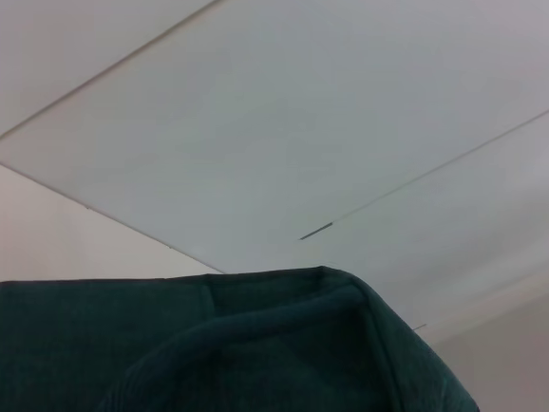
Which one is less deep in the scene, point (525,268) or point (487,11)? Answer in JSON.
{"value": "point (487,11)"}

How far from the camera would you say point (537,113) is? Report lengths in m. Roughly is fine. Answer in JSON.
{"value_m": 0.61}

What's the distance between point (533,271) and point (537,113)? Report lengths in m. Roughly is fine. Answer in JSON.
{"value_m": 0.71}

am i right that point (443,13) is further from camera than point (479,305)
Answer in JSON.
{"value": false}

closer one? point (527,192) / point (533,271)
Answer in JSON.
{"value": "point (527,192)"}

